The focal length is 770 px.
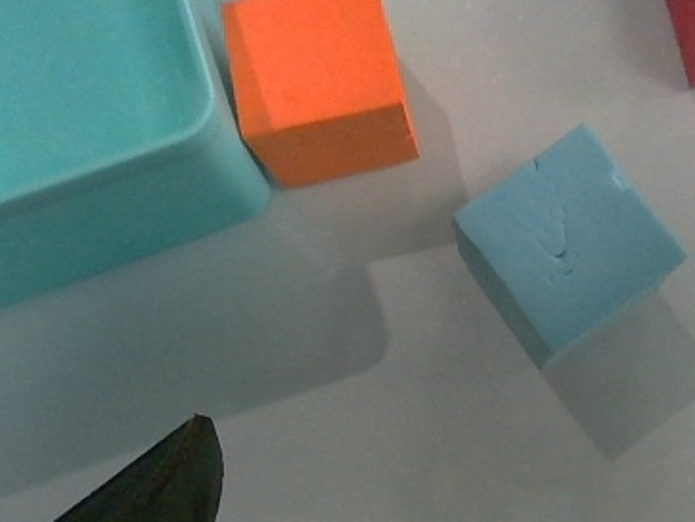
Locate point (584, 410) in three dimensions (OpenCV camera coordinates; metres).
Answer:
(0.097, 0.061, 0.302)

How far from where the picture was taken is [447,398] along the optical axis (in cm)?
31.4

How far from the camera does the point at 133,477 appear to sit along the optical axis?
0.088 m

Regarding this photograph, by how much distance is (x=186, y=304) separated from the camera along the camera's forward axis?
34.6 cm

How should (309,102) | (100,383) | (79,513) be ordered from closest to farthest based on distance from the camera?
(79,513) < (309,102) < (100,383)

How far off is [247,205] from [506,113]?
12.1 cm

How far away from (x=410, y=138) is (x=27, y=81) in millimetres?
194

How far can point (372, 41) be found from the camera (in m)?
0.292

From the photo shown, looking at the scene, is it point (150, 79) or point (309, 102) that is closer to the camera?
point (309, 102)

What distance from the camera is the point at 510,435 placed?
30.5cm

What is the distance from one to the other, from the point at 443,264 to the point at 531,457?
8.9cm

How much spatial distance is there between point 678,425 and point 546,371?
57 mm

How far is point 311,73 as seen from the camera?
0.959ft

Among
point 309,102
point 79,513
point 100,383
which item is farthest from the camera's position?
point 100,383

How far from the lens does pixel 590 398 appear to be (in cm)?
30.2

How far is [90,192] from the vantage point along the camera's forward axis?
0.267 m

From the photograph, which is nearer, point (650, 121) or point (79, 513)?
point (79, 513)

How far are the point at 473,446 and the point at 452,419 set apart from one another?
0.55 inches

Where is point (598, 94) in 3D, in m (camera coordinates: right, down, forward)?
(0.113, -0.075, 0.336)

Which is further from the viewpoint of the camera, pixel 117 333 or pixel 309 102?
pixel 117 333

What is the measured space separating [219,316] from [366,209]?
0.260ft

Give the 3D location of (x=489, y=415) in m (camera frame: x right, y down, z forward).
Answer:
(0.058, 0.064, 0.309)

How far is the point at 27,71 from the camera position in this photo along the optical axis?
1.276 feet
